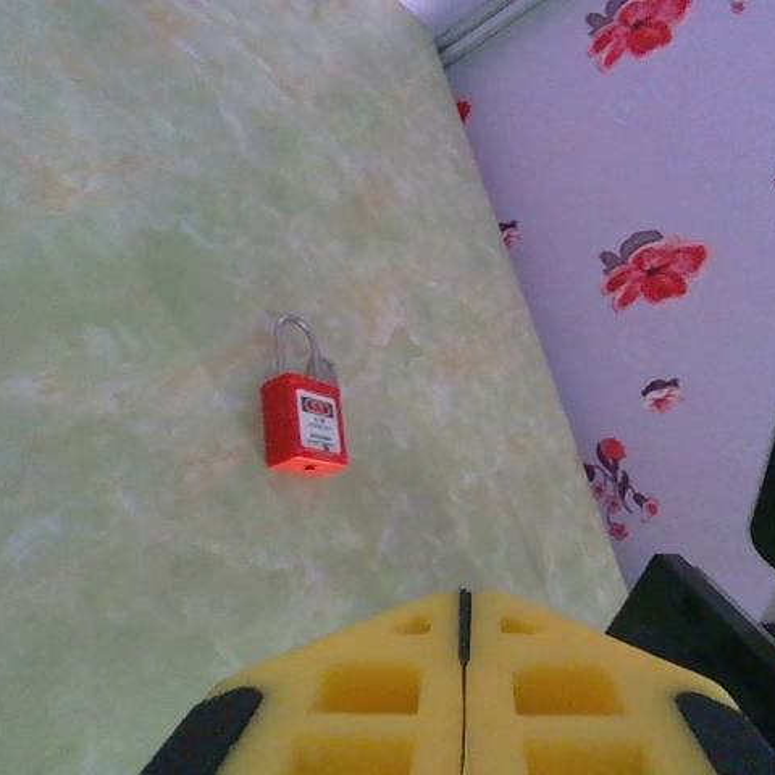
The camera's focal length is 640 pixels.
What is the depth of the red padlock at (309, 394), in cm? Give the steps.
Real size ≈ 4.1 cm
Endpoints: (262, 399), (340, 392)
Size in pixels = √((340 − 262)² + (399 − 392)²) = 78 px
Distance = focal length × real size ÷ size in pixels = 640 × 4.1 ÷ 78 = 33.6 cm
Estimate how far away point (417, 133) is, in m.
0.621
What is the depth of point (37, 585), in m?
0.207
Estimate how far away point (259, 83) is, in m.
0.420
